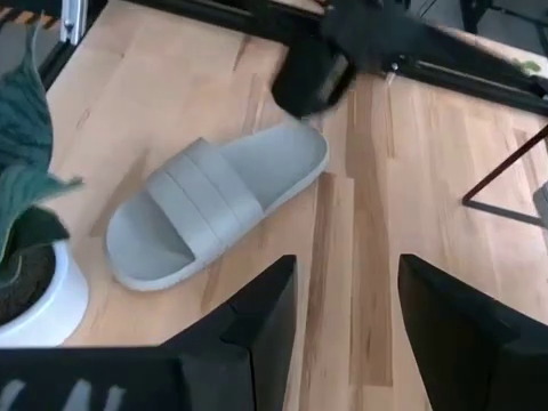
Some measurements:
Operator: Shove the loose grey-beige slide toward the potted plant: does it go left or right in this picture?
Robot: left
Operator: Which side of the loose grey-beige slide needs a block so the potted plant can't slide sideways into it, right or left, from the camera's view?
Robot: left
